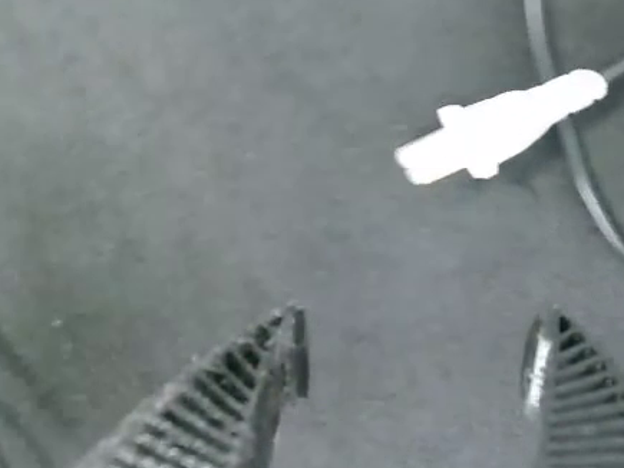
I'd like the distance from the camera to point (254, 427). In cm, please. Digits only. 10
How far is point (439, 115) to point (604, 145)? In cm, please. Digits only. 4
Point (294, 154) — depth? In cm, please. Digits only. 19
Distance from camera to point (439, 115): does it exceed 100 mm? yes
